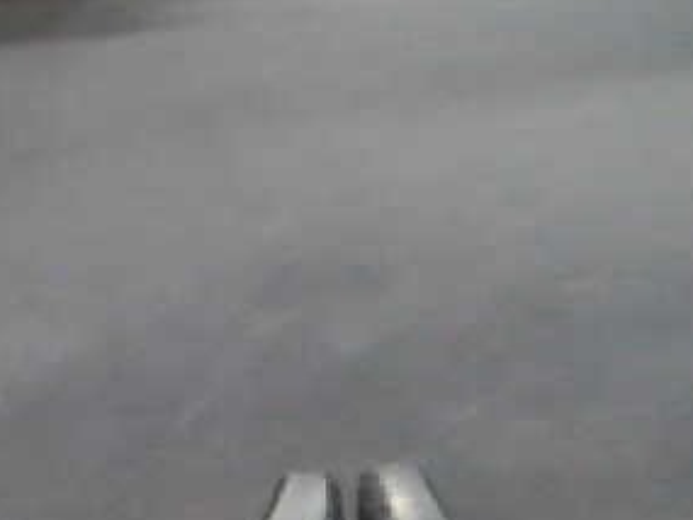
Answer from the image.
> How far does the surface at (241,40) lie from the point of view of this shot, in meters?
0.876
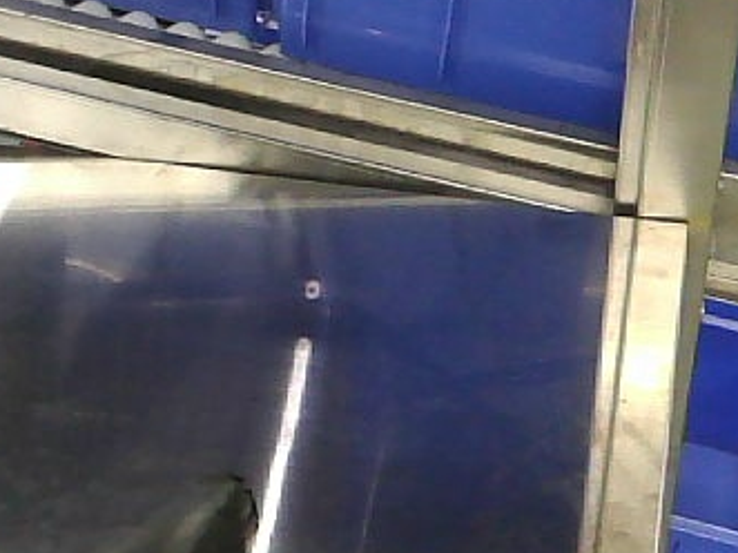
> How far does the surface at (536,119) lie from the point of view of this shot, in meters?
0.742
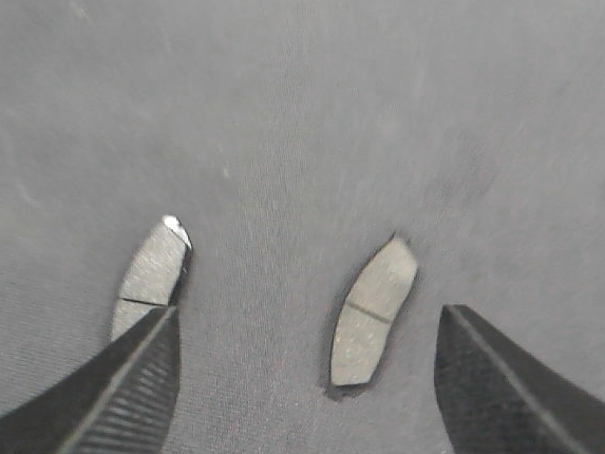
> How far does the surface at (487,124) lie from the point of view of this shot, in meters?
0.386
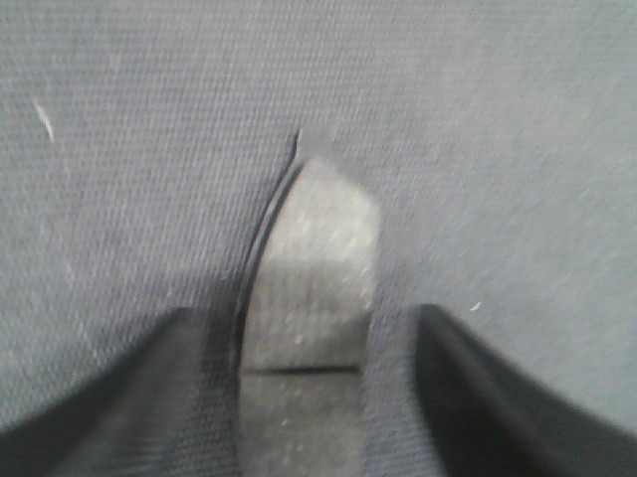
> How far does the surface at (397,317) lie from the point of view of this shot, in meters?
0.150
